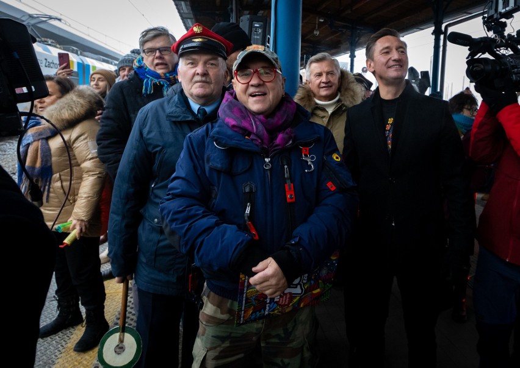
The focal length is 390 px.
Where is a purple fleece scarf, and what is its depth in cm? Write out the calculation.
Pixel: (260, 123)
Endpoints: (218, 109), (293, 132)
Size in the image = √((293 − 218)² + (132 − 109)²) = 78 px
Actual size ≈ 25.5 cm
Distance = focal length × actual size ÷ size in the image = 390 × 25.5 ÷ 78 = 127.5 cm
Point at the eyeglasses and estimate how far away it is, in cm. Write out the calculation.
Pixel: (261, 73)
Endpoints: (235, 76), (281, 72)
Size in the image = √((281 − 235)² + (76 − 72)²) = 46 px
Actual size ≈ 15.6 cm
Distance = focal length × actual size ÷ size in the image = 390 × 15.6 ÷ 46 = 132.3 cm
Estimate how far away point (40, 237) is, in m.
0.722
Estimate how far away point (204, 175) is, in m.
1.255
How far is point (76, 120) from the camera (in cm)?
184.9
